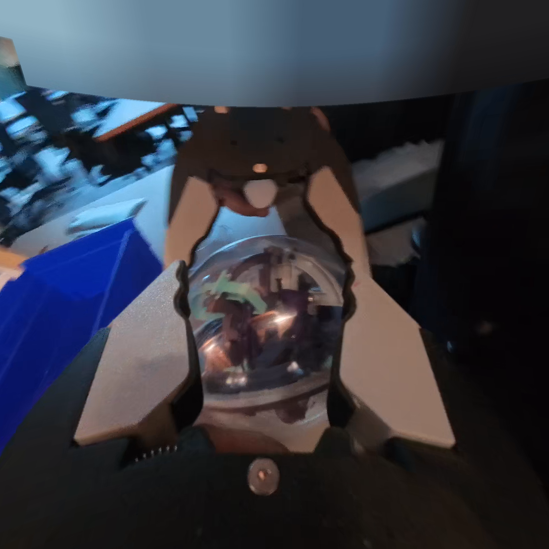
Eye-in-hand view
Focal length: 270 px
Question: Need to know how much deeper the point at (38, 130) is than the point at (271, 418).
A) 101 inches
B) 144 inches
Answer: B) 144 inches

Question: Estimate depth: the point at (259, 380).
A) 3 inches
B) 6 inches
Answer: B) 6 inches

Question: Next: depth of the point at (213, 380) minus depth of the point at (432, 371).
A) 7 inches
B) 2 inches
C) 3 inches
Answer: C) 3 inches

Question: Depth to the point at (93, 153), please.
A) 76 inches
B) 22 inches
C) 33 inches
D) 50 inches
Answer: A) 76 inches

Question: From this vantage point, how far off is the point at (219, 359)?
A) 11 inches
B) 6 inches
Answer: B) 6 inches

